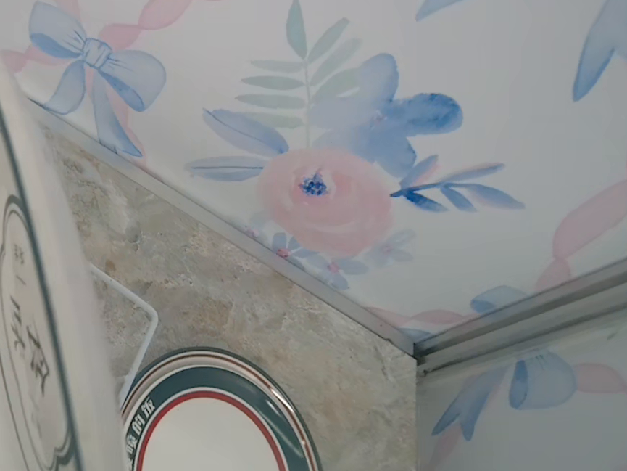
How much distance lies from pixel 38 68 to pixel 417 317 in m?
0.513

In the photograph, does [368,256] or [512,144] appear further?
[368,256]

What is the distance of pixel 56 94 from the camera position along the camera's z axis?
1.535 ft

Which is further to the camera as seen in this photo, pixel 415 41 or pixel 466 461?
pixel 466 461

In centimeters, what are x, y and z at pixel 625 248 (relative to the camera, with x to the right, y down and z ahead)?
(25.3, 1.2, 56.4)

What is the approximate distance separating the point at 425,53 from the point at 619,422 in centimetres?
33.5

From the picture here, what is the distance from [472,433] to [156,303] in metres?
0.373

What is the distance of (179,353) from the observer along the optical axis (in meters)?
0.403

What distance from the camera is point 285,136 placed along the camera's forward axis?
49.6cm

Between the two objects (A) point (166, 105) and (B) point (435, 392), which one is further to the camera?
(B) point (435, 392)

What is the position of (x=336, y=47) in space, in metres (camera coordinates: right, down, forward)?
(0.013, -0.143, 0.437)

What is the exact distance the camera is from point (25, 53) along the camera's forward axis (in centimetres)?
43.5

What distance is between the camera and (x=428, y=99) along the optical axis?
1.538 ft

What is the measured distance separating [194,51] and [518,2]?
234mm

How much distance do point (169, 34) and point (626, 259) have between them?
44.7cm

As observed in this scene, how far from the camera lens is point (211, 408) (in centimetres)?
41.4

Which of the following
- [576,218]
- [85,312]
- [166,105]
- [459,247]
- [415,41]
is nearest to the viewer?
[85,312]

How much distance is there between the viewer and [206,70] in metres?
0.451

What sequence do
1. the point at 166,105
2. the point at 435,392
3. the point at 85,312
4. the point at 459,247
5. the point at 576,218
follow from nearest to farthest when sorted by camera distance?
the point at 85,312, the point at 166,105, the point at 576,218, the point at 459,247, the point at 435,392

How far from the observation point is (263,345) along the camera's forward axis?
506 millimetres

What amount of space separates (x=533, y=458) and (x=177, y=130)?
0.447 m

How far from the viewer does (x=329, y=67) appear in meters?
0.448

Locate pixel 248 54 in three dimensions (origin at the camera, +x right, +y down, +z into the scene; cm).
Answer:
(-5.8, -14.8, 44.0)
